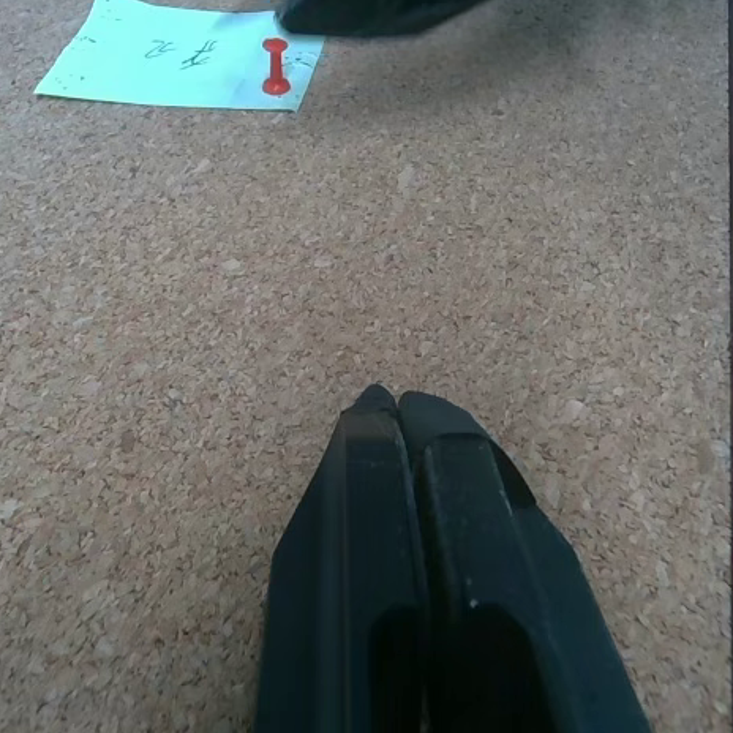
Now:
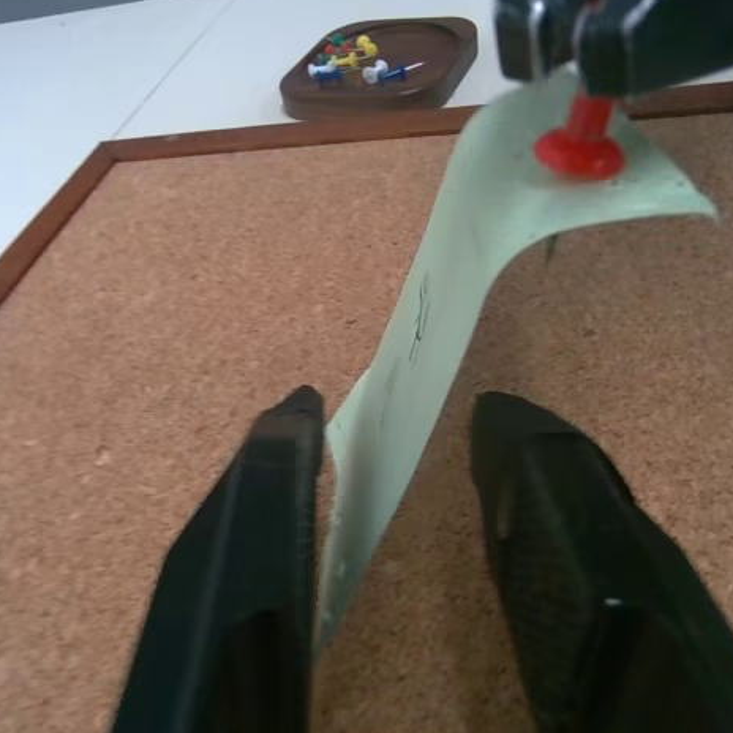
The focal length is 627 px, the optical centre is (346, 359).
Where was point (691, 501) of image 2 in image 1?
[536, 254]
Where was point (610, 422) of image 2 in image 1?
[486, 183]
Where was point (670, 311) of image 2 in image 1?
[582, 107]
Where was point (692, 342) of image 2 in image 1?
[593, 134]
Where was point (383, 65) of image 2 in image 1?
out of view
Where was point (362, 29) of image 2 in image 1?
out of view
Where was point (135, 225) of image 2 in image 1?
out of view
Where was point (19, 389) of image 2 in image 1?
out of view
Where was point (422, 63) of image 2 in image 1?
out of view
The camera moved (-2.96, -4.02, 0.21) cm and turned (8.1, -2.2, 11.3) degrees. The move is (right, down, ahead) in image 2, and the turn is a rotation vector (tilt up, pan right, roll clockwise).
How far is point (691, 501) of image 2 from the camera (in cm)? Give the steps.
Match in image 1: (536, 254)
Lens distortion: small
Corrected for the turn = (536, 254) rotated by (-8.1, 2.2, -11.3) degrees = (543, 305)
Disparity in y = 305 - 501 = -196 px
Pixels from centre = 305 - 359 = -54 px
Depth = (focal length · move down - pixels from centre · move ahead) / disparity = (627 · (-4.02) - (-54) · 0.21) / (-196) = (-2520.54 - (-11.34)) / (-196) = -2509.2 / (-196) = 12.8 cm
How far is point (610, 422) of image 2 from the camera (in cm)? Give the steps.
Match in image 1: (486, 183)
Lens distortion: small
Corrected for the turn = (486, 183) rotated by (-8.1, 2.2, -11.3) degrees = (479, 249)
Disparity in y = 249 - 422 = -173 px
Pixels from centre = 249 - 359 = -110 px
Depth = (focal length · move down - pixels from centre · move ahead) / disparity = (627 · (-4.02) - (-110) · 0.21) / (-173) = (-2520.54 - (-23.1)) / (-173) = -2497.44 / (-173) = 14.4 cm
